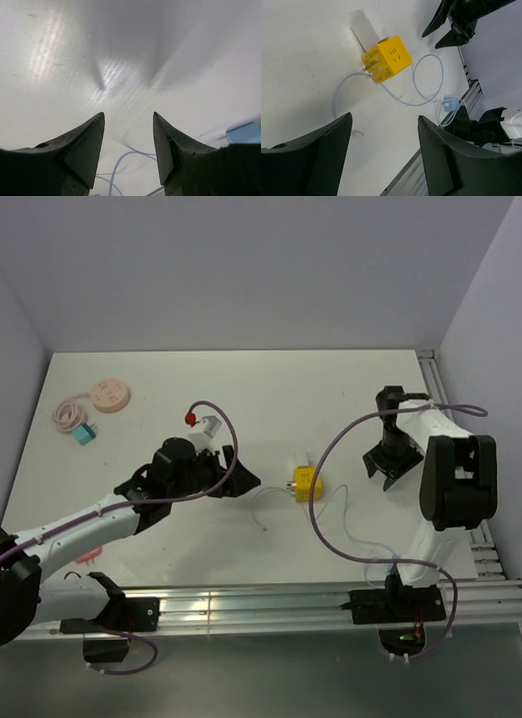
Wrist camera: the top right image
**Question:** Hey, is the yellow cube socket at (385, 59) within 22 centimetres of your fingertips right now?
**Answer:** Yep.

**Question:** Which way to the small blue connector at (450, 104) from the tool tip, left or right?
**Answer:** Right.

